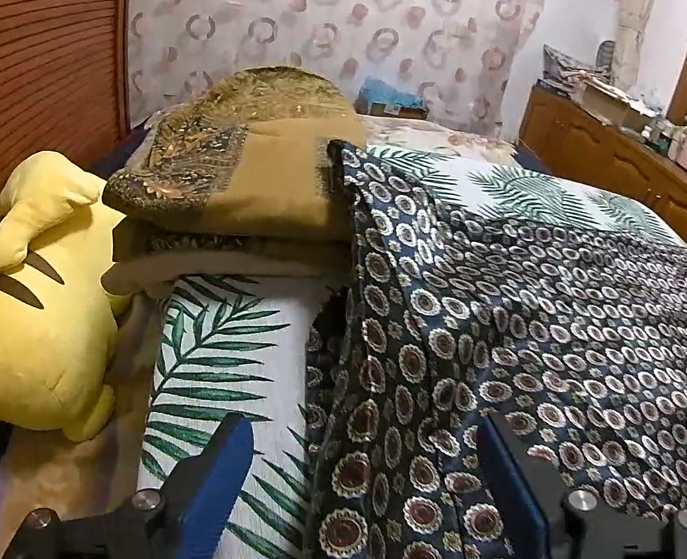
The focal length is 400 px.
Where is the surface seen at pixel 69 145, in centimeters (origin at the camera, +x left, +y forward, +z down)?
(63.3, 73.1, -32.4)

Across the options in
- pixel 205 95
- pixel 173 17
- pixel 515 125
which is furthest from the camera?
pixel 515 125

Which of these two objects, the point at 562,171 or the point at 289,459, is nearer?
the point at 289,459

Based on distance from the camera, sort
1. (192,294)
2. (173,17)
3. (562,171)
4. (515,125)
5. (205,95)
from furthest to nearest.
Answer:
(515,125)
(562,171)
(173,17)
(205,95)
(192,294)

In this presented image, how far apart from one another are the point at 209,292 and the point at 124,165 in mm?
793

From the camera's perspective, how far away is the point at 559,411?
17.9 cm

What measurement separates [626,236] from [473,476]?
1.159 ft

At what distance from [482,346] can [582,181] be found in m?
1.94

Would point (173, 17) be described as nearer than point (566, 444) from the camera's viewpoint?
No

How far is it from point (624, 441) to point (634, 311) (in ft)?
0.49

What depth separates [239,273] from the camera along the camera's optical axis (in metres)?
0.24

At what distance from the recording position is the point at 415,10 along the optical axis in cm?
171.8

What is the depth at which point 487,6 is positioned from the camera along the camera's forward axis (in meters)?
1.68

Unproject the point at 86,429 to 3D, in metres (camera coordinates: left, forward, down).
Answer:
(0.295, 0.361, 0.160)

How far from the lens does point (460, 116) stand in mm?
2095

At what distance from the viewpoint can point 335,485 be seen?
0.379 ft

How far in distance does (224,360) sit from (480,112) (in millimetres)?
2308

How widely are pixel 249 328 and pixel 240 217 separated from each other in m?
0.06

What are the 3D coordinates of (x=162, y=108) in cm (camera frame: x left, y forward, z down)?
(97.3, 185.7, -93.1)

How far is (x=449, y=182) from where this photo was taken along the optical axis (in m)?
0.40

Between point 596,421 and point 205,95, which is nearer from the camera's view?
point 596,421

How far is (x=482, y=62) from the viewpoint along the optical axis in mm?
1894

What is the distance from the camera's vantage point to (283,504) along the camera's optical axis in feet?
0.46
